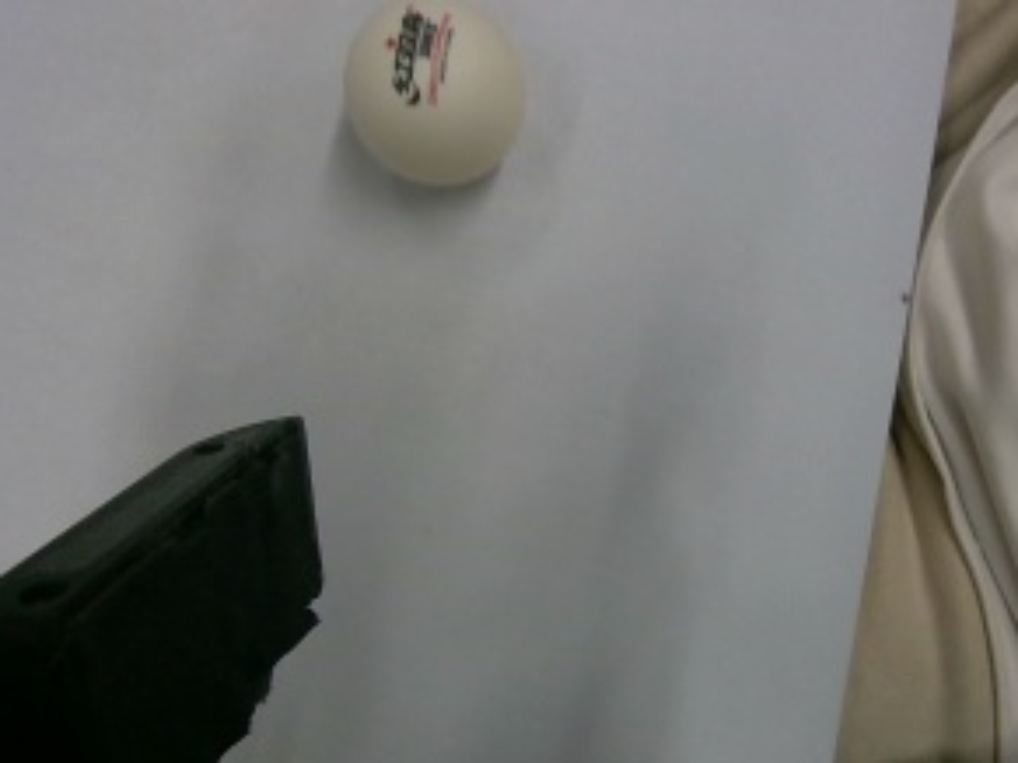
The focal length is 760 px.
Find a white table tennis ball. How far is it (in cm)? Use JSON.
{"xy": [435, 82], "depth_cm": 15.6}
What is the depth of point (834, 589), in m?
0.194
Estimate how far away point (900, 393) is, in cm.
25.3
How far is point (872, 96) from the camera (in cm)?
20.6
